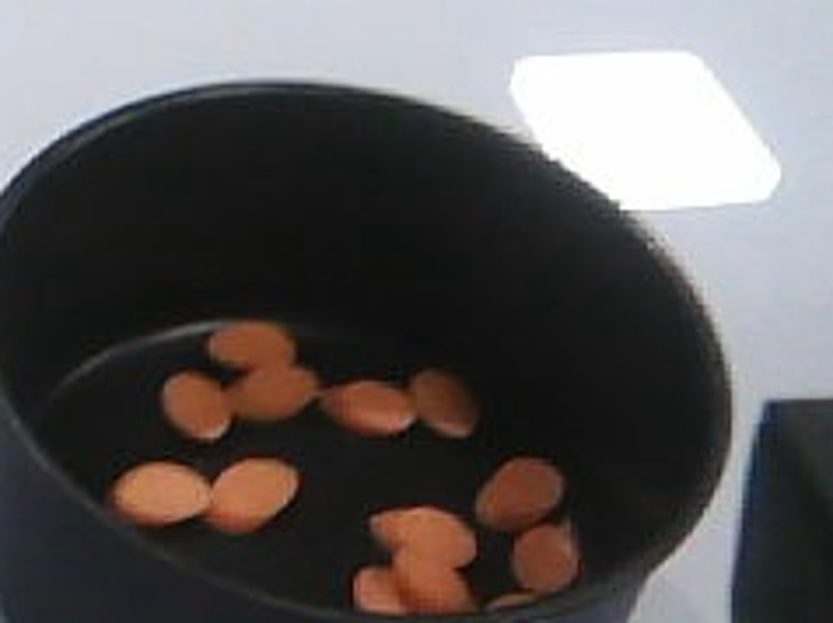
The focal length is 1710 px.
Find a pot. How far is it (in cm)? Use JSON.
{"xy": [376, 222], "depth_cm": 45.8}
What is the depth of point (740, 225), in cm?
55.8
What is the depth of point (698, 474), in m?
0.35
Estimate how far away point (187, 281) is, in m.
0.47
